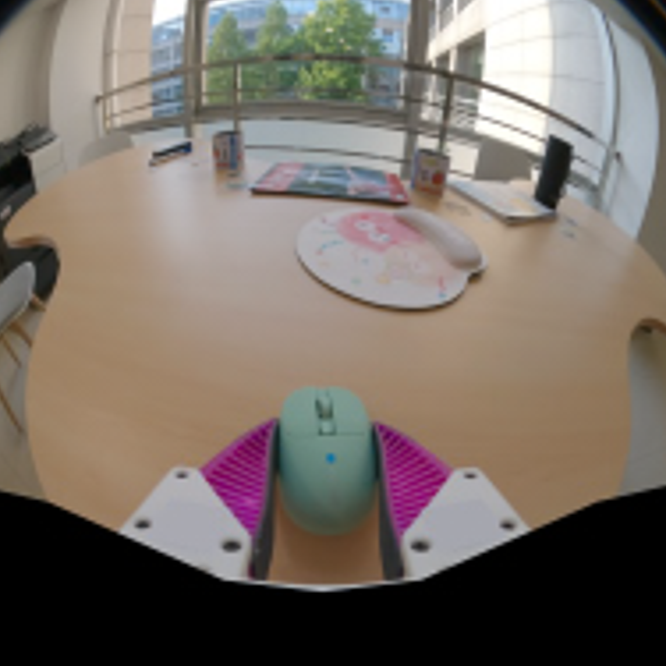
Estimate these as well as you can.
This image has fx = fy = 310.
| the spot at (x=423, y=356) camera depth | 26.4 cm |
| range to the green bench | No green bench in this image |
| depth of the spot at (x=387, y=433) | 14.2 cm |
| the mouse depth | 13.0 cm |
